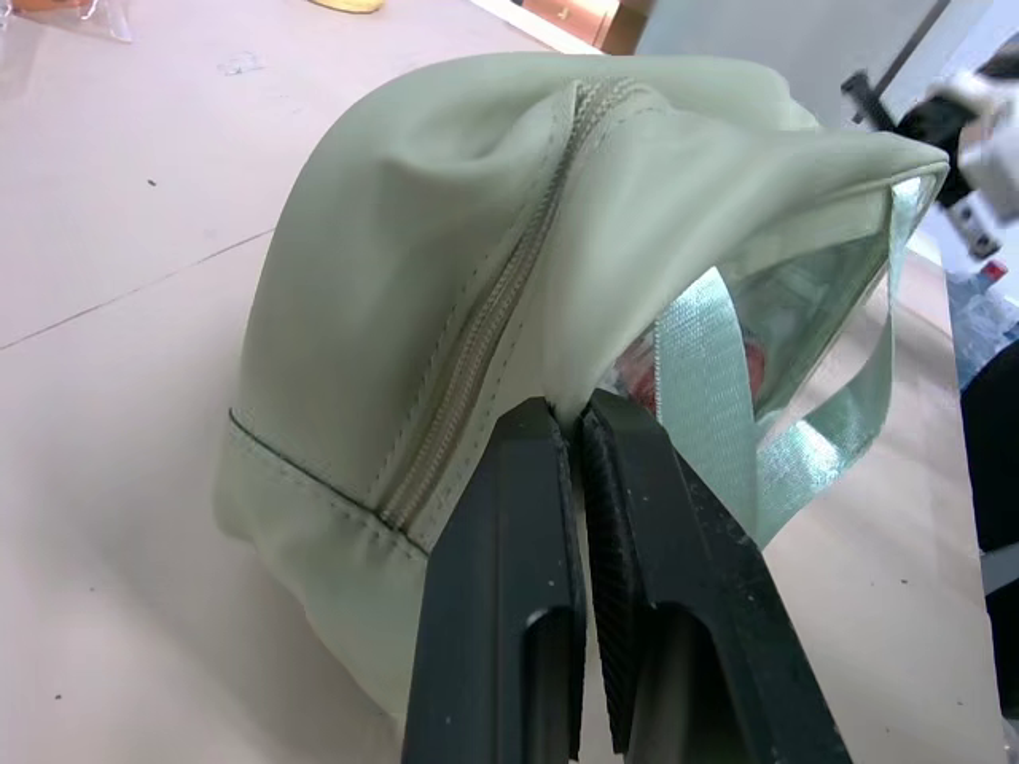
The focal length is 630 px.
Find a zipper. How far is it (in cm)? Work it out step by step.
Location: (596, 99)
Edge pixels: (384, 521), (614, 80)
Apparent size = sqrt((614 - 384)^2 + (521 - 80)^2) = 497 px
Physical size: about 9.2 cm
Distance = focal length * physical size / apparent size = 630 * 9.2 / 497 = 11.7 cm
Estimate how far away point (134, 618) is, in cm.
16.3
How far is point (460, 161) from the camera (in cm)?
10.6
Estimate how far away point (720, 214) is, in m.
0.10
